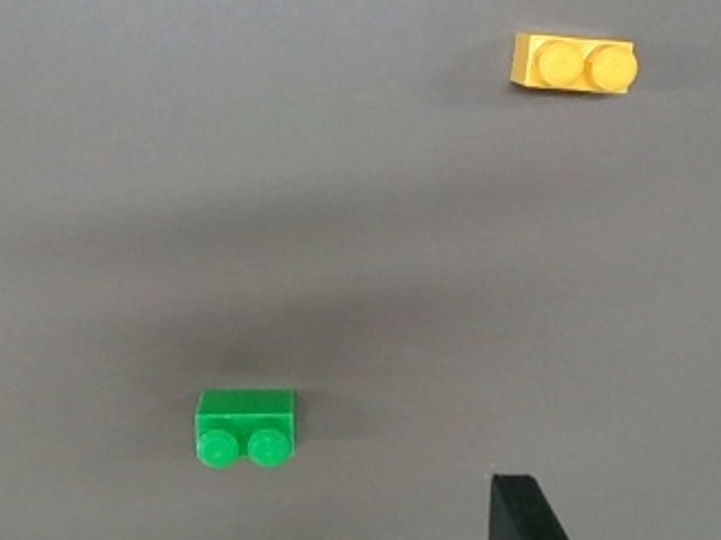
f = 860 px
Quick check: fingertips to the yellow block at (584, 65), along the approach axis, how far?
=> Still 13.6 inches.
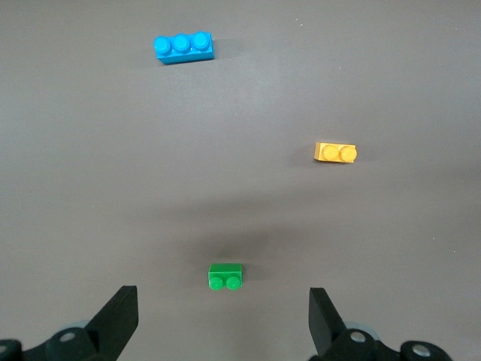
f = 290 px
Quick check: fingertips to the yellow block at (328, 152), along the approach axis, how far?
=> Still 13.6 inches.
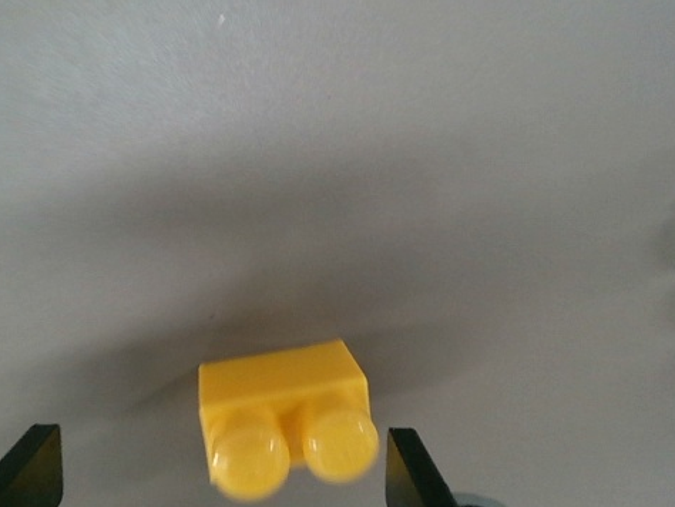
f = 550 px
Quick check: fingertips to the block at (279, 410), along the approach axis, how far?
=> Still 1.4 inches.
